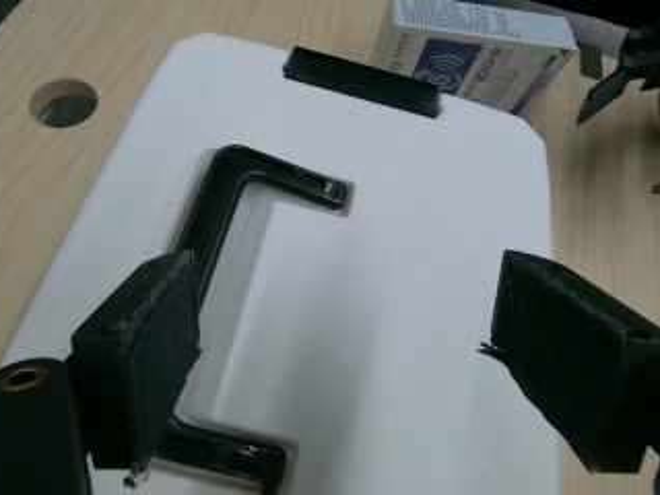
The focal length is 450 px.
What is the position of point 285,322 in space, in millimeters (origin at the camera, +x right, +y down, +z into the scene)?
(-15, 25, 147)

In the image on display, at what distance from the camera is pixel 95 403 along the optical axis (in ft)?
0.210

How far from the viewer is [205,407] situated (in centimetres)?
13.2

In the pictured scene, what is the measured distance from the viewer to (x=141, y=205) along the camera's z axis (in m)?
0.154

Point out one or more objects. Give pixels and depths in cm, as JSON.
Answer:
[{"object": "flat lid", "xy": [407, 256], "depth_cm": 16.4}]

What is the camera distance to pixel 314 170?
0.567 ft

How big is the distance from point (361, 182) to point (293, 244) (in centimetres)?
3.8

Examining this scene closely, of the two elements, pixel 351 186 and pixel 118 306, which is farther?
pixel 351 186

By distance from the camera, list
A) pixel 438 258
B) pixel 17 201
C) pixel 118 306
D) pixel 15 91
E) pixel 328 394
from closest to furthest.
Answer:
pixel 118 306 < pixel 328 394 < pixel 438 258 < pixel 17 201 < pixel 15 91

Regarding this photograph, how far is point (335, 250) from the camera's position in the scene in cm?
16.0

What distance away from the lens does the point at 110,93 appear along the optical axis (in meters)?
0.350

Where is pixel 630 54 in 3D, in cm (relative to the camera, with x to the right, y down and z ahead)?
(21.8, -14.0, 33.4)

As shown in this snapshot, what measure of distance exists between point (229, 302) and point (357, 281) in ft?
0.145

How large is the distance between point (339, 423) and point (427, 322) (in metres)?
0.045

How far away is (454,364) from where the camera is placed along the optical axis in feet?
0.493

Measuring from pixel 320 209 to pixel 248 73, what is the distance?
71 millimetres

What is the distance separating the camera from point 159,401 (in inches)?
2.90

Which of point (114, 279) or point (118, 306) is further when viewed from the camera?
point (114, 279)
